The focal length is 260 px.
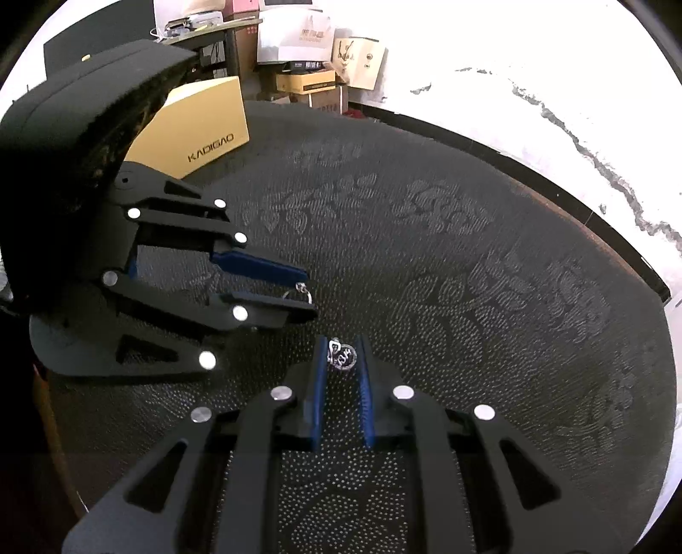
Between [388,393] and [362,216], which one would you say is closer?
[388,393]

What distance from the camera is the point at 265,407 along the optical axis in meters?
0.07

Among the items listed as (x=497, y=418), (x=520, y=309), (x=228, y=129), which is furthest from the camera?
(x=228, y=129)

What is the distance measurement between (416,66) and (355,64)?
35.4cm

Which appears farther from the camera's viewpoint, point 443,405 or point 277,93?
point 277,93

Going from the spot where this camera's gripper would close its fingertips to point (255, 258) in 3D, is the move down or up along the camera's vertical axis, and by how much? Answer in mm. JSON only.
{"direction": "up", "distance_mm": 50}

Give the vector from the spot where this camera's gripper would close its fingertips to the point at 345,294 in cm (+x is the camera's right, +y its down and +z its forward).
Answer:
(0.0, -2.6, 5.9)

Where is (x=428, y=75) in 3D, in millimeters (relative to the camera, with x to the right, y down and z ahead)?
(473, -1139, 1065)

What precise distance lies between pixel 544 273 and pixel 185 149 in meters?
0.45

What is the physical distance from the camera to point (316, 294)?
7.43 inches

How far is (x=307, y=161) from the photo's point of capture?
31.0 cm

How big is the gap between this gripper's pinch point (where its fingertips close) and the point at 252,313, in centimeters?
5.3

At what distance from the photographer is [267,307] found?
0.14 metres

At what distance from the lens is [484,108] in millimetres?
999

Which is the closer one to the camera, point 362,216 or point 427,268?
point 427,268

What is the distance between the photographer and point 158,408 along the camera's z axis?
0.13m

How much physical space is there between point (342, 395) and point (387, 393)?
71 millimetres

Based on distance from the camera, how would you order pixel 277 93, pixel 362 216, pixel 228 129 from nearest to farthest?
pixel 362 216, pixel 228 129, pixel 277 93

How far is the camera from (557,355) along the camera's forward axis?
0.491ft

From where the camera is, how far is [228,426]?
0.218 feet

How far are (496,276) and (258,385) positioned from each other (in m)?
0.20

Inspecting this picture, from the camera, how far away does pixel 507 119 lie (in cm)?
94.8

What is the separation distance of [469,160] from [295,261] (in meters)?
0.30

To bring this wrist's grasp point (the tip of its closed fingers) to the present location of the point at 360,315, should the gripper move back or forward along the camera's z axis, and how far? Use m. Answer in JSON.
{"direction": "forward", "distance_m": 0.049}

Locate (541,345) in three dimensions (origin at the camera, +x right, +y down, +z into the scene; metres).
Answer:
(0.156, 0.052, 0.156)

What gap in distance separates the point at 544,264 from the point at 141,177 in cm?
35.2

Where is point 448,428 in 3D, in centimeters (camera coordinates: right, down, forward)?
(3.2, 4.6, 6.6)
